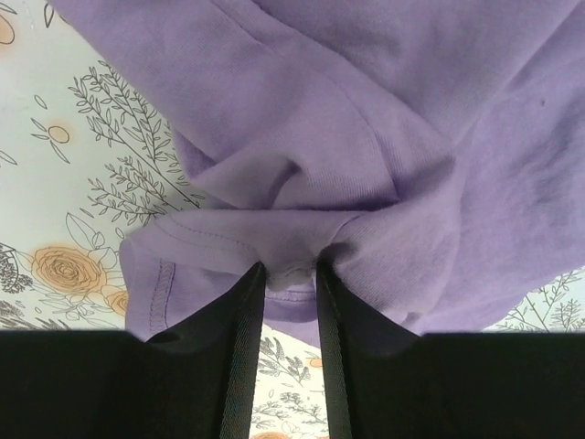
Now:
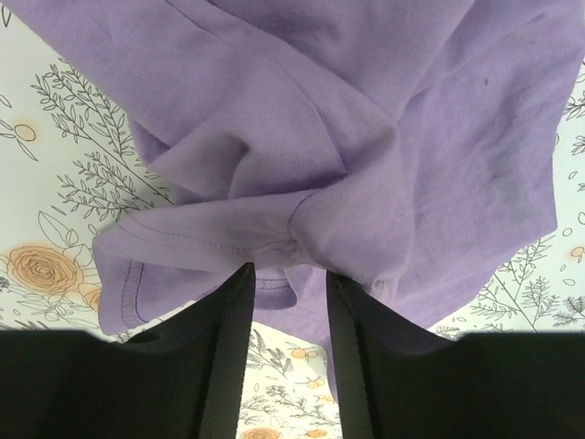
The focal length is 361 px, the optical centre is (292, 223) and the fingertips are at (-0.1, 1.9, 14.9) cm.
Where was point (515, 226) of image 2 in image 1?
[559, 252]
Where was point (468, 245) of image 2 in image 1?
[506, 268]
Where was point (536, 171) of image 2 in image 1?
out of view
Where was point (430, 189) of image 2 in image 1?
[470, 209]
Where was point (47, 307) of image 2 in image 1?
[68, 307]
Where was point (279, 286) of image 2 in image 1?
[305, 299]
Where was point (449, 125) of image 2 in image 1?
[497, 145]
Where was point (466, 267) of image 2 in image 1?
[501, 289]
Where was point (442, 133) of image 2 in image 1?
[489, 153]
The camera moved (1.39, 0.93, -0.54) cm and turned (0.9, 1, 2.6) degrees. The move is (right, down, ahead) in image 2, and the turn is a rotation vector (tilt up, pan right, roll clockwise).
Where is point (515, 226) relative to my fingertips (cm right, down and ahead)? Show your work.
Match in image 1: (559, 252)
Lens distortion: small
Corrected for the turn = (559, 252) rotated by (-0.9, -1, -2.6) degrees = (551, 245)
Parallax in x = 551 - 515 = 36 px
Pixels from centre = 551 - 292 = 259 px
Depth = (focal length * move right - pixels from centre * move ahead) / parallax = (361 * 1.39 - 259 * (-0.54)) / 36 = (501.79 - (-139.86)) / 36 = 641.65 / 36 = 17.8 cm
Right of the camera ≈ 11.2 cm
Down from the camera ≈ 0.1 cm
From the fingertips = (right, down, depth) - fingertips = (11.2, 0.1, 17.8) - (-0.1, 1.9, 14.9) = (11.3, -1.8, 2.9) cm
Between the fingers? no
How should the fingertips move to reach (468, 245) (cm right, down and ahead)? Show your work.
Match in image 1: (506, 268)
Lens distortion: small
Corrected for the turn = (506, 268) rotated by (-0.9, -1, -2.6) degrees = (500, 264)
Parallax in x = 500 - 468 = 32 px
Pixels from centre = 500 - 292 = 208 px
Depth = (focal length * move right - pixels from centre * move ahead) / parallax = (361 * 1.39 - 208 * (-0.54)) / 32 = (501.79 - (-112.32)) / 32 = 614.11 / 32 = 19.2 cm
Right of the camera = (x - centre x) * depth / focal length = (468 - 292) * 19.2 / 361 = 9.4 cm
Down from the camera = (y - centre y) * depth / focal length = (245 - 223) * 19.2 / 361 = 1.2 cm
From the fingertips = (right, down, depth) - fingertips = (9.4, 1.2, 19.2) - (-0.1, 1.9, 14.9) = (9.5, -0.7, 4.3) cm
Between the fingers? no
